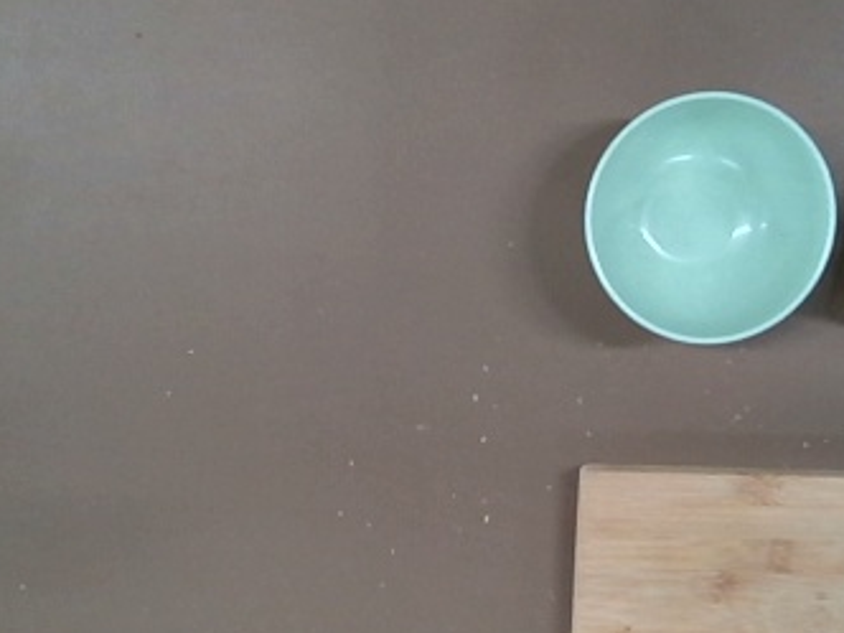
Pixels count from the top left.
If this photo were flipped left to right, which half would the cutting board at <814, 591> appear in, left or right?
left
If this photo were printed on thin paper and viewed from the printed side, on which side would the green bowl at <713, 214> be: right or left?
right
